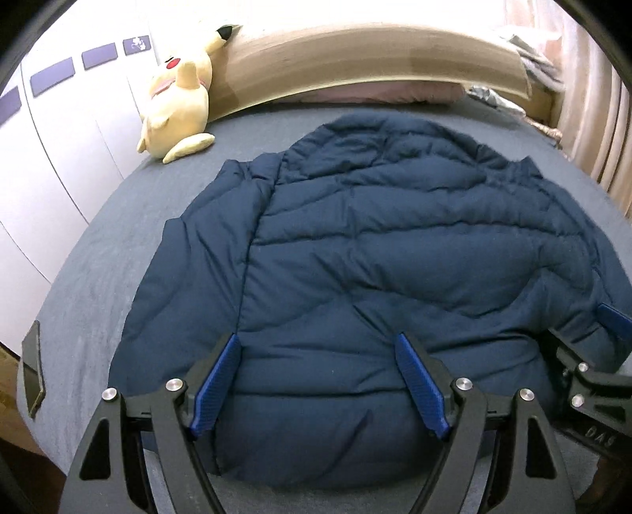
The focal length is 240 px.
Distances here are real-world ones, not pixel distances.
Operator: Determine the distance from the spot at pixel (434, 345) to the spot at pixel (209, 310).
Robot: 0.131 m
Operator: Determine the distance from the spot at pixel (390, 175) to the spot at pixel (124, 291).
Robot: 0.274 m
Operator: Determine the distance from the spot at pixel (185, 405) to the spot at pixel (295, 240).
Robot: 0.134 m
